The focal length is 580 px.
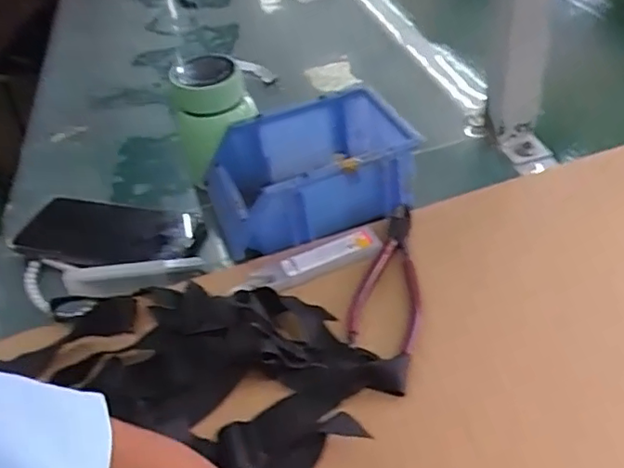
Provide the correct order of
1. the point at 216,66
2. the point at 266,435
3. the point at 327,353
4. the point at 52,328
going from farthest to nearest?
the point at 216,66 → the point at 52,328 → the point at 327,353 → the point at 266,435

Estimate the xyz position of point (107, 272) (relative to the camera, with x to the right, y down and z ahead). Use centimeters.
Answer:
(-16.8, 3.2, 48.3)

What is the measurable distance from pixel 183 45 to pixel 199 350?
0.736 metres

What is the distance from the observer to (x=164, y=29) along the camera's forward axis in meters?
1.038

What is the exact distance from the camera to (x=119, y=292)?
0.481 meters

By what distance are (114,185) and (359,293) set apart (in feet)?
1.102

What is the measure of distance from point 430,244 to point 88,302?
0.284m

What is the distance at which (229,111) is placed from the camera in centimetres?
55.7

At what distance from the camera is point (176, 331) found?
1.385 feet

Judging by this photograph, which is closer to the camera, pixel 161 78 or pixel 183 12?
pixel 161 78

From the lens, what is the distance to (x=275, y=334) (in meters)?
0.401

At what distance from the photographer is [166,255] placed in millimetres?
505

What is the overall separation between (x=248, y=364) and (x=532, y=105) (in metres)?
0.385

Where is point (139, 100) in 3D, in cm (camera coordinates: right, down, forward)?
(-22.9, -17.8, 78.4)

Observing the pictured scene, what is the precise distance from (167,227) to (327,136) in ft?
0.587

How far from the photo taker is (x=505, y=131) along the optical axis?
59.9 cm

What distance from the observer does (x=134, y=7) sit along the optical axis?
122.9 cm

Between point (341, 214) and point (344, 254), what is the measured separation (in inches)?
1.75

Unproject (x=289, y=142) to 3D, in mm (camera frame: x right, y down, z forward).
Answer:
(-22, -90, 573)

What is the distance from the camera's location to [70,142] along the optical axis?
710 mm

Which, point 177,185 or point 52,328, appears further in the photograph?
point 177,185

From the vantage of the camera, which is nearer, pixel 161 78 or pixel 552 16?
pixel 552 16

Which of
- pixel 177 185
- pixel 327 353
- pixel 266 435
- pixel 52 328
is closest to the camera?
pixel 266 435
